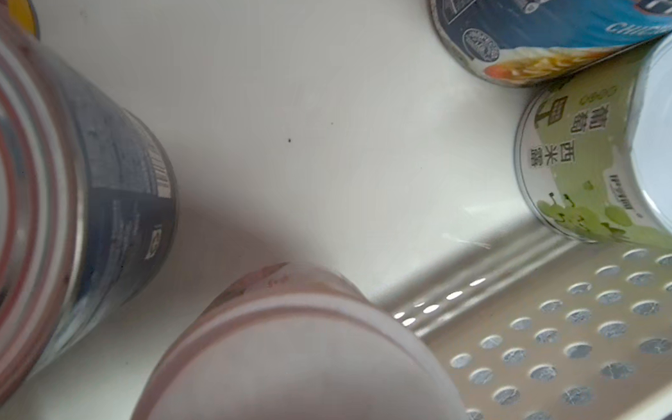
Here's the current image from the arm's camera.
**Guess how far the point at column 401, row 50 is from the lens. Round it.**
20 centimeters

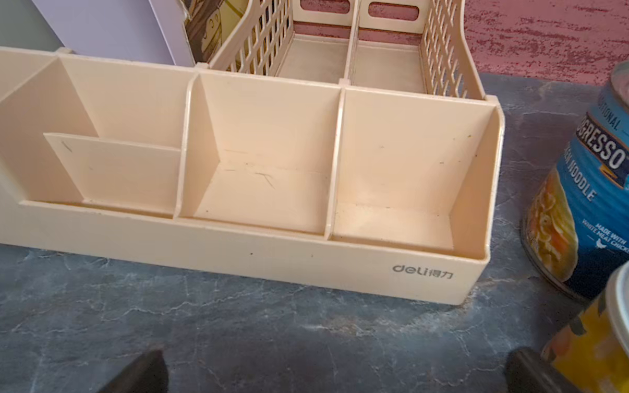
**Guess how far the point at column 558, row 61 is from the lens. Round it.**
40 centimeters

